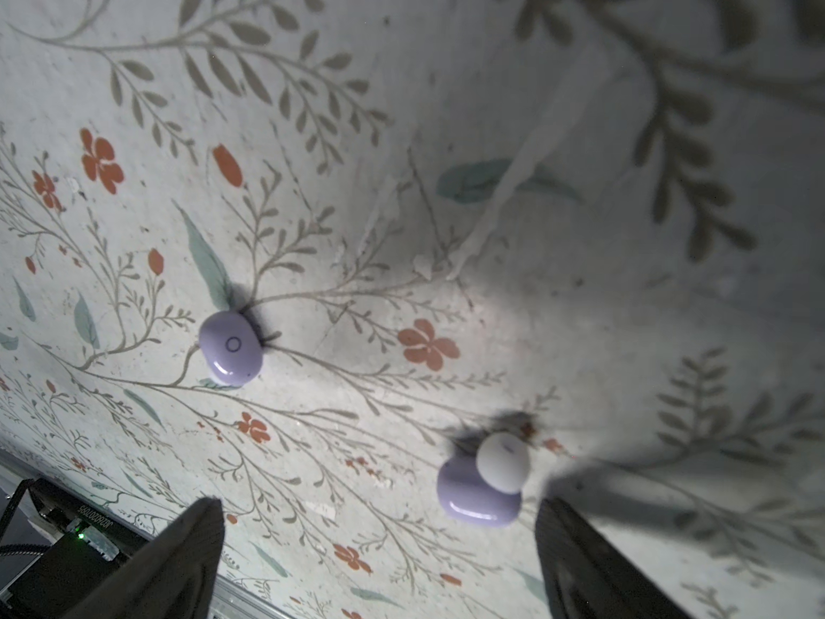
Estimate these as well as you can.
If this photo were placed immediately to the left of another photo, would the lavender earbud at 230,343 be closer to the join than to this photo's outer edge?
[1] no
[2] yes
1
Is the horizontal gap from the lavender earbud at 230,343 to the left edge bigger than half the image width?
[1] no
[2] yes
1
